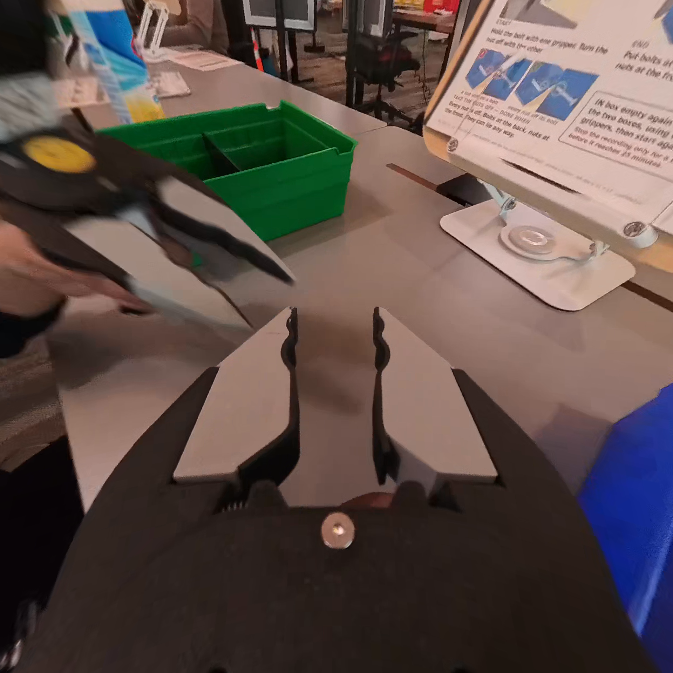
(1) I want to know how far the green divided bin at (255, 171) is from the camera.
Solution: 12.4in
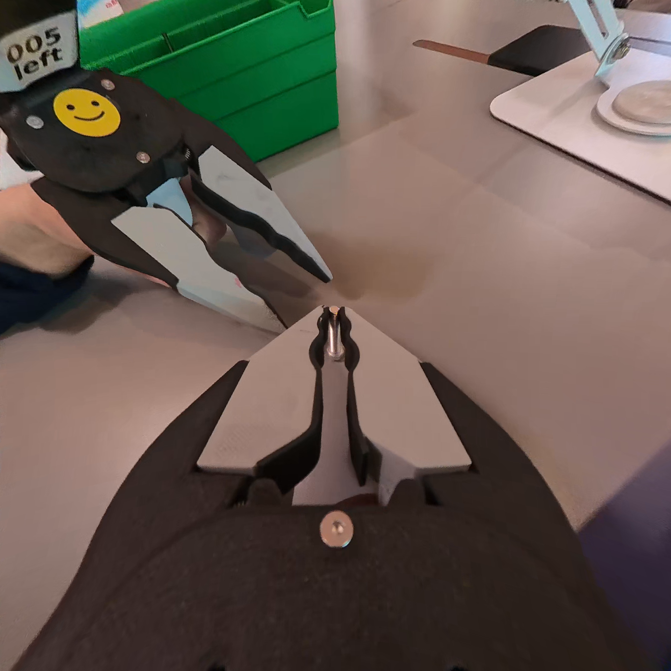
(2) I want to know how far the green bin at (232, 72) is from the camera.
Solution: 9.4in
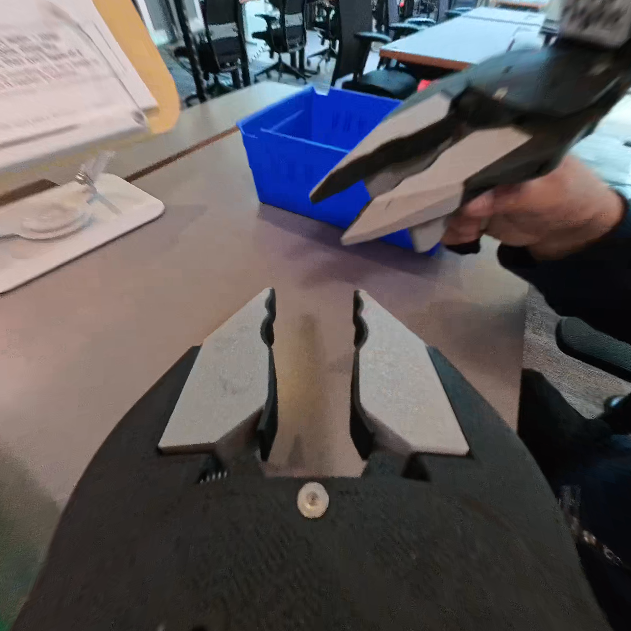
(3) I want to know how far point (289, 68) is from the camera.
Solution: 135.9in
